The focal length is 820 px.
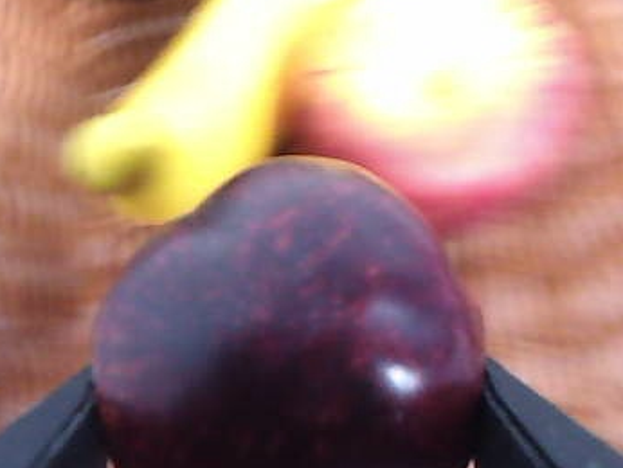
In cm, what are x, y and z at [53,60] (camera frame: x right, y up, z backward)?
(-8.2, 5.5, -25.7)

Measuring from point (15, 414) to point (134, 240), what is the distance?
7.0 centimetres

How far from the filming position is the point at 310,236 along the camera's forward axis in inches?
3.85

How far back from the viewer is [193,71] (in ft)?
0.678

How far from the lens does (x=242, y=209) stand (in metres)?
0.104

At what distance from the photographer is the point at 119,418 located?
9.7 centimetres

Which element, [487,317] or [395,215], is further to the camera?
[487,317]

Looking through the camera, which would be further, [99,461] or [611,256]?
[611,256]

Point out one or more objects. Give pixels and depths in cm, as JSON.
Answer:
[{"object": "red apple", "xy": [443, 87], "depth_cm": 19.9}, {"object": "banana", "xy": [279, 8], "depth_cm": 21.9}, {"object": "plum", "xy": [290, 366], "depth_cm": 8.9}]

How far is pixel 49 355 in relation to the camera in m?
0.221

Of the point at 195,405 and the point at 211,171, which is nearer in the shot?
the point at 195,405

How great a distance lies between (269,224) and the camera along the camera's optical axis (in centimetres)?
10.0

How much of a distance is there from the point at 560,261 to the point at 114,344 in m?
0.171

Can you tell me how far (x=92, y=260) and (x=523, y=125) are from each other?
0.133 metres

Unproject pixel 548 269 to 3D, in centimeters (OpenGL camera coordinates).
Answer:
(7.0, -1.0, -24.5)

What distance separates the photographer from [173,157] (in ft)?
0.643

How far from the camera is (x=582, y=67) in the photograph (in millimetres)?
228
